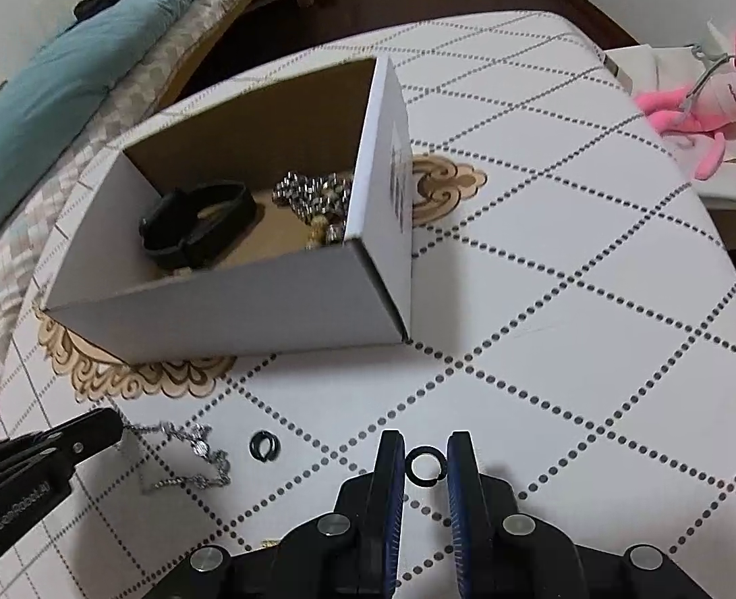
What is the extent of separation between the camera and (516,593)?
5.4 cm

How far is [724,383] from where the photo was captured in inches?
4.77

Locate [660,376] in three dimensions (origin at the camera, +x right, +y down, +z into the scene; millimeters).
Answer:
(116, 29, 134)

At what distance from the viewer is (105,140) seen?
497mm

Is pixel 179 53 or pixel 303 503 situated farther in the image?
pixel 179 53

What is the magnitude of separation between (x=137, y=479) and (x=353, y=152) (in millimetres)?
217

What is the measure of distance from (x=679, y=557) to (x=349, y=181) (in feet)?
0.772

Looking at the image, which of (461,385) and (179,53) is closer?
(461,385)

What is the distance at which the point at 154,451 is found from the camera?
18.9 cm

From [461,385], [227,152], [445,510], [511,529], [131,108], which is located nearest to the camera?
[511,529]

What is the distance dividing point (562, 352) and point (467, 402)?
4.4 centimetres

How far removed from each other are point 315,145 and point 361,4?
1.832 m

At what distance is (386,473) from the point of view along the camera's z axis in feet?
0.304

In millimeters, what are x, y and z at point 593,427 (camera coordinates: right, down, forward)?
(84, 47, 135)

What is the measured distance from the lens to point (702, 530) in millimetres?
99

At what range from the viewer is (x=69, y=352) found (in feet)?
0.837

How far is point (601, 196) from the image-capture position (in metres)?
0.184
